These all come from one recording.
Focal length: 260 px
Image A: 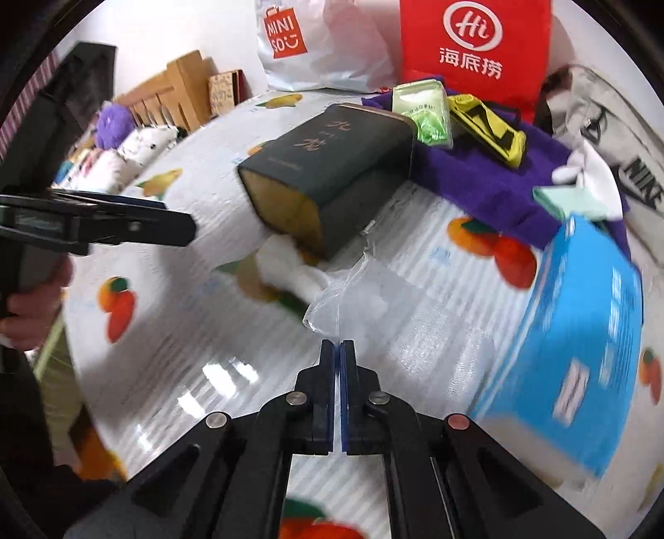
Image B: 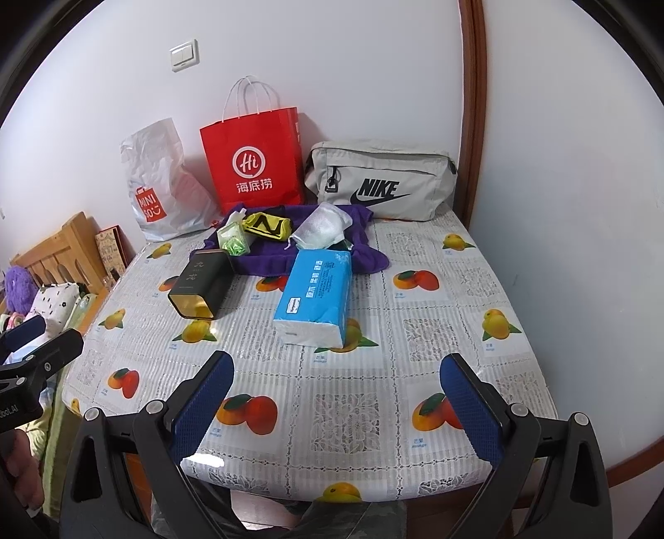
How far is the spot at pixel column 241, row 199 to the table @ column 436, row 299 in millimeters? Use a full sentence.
The segment joining the spot at pixel column 241, row 199 and the table @ column 436, row 299 has a length of 532 mm.

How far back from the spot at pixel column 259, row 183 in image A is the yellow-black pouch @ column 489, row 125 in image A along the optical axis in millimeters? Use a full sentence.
Seen from the camera, the yellow-black pouch @ column 489, row 125 in image A lies further off than the spot at pixel column 259, row 183 in image A by about 66 mm.

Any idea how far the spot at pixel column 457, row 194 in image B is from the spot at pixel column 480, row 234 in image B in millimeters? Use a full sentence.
A straight line from the spot at pixel column 457, row 194 in image B to the spot at pixel column 480, row 234 in image B would be 149 mm long.

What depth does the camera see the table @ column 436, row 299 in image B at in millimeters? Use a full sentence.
The distance from the camera to the table @ column 436, row 299 in image B is 405 mm.

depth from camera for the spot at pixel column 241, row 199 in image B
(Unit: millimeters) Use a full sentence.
The spot at pixel column 241, row 199 in image B is at a depth of 619 mm.

